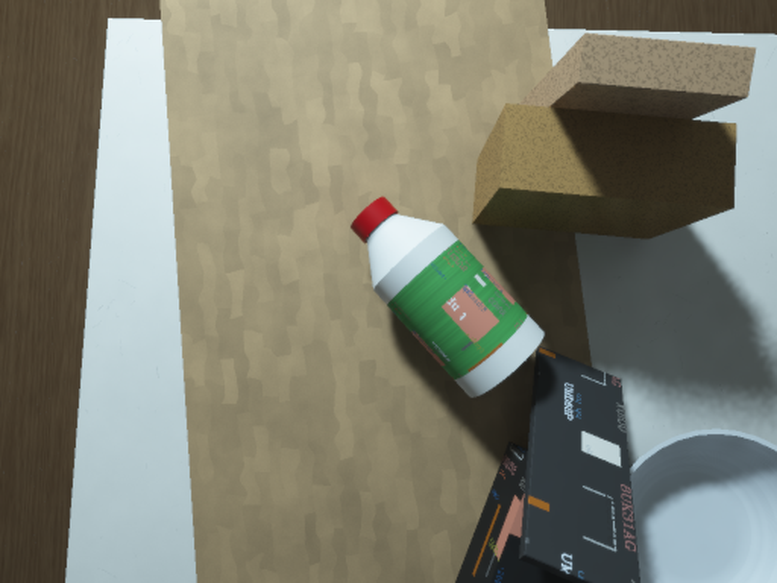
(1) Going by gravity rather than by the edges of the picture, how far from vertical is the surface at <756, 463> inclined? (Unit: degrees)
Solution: 43°.
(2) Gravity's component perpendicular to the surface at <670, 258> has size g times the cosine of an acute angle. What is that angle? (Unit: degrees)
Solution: 0°.
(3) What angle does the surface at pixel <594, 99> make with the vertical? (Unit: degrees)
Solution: 11°.
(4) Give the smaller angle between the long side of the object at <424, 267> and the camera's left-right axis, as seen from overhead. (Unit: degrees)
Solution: 48°.
